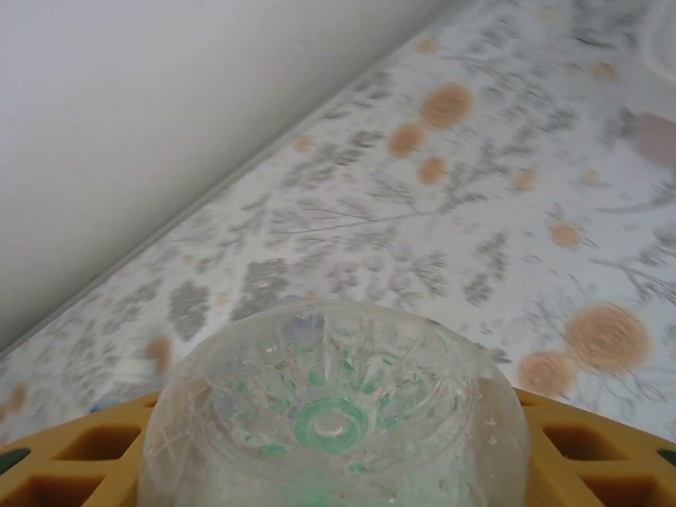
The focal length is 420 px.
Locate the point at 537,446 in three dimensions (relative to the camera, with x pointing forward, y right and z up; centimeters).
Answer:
(6.4, 3.1, -3.0)

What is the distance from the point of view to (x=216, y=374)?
0.075 metres

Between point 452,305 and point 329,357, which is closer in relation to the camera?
point 329,357

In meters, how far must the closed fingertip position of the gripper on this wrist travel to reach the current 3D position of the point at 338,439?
0.029

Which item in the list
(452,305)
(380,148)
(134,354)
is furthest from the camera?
(134,354)

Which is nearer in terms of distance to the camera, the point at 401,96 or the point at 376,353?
the point at 376,353

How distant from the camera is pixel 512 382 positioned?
25.5 centimetres

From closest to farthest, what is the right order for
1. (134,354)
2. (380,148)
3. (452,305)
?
(452,305) → (380,148) → (134,354)

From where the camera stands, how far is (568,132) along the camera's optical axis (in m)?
0.278

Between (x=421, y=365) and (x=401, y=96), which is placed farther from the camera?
(x=401, y=96)

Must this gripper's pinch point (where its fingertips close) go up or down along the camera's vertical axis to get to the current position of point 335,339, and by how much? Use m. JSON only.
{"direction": "up", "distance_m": 0.017}

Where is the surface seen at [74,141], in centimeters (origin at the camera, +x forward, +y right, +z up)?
(39.0, -25.1, 10.6)

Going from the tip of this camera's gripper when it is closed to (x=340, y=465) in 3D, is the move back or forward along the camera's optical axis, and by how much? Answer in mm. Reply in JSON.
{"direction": "back", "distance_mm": 34}

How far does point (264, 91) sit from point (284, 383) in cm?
39.1

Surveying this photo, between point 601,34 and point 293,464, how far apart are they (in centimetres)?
34.3

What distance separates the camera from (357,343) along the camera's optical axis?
0.082 meters

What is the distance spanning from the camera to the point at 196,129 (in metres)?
0.425

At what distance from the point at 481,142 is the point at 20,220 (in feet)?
1.560

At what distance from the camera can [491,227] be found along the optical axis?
0.287m

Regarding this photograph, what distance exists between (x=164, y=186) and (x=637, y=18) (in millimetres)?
452

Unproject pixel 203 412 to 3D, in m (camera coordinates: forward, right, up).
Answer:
(0.068, -0.022, -0.026)

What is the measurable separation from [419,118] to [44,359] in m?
0.535

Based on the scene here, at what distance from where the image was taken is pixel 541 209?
0.274 meters

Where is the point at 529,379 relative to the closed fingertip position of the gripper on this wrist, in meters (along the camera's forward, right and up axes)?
(0.158, 0.115, -0.043)

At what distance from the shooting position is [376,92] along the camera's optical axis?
1.206 feet

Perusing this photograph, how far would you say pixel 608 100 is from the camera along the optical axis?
27.0cm

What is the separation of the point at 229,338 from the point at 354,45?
39.2 centimetres
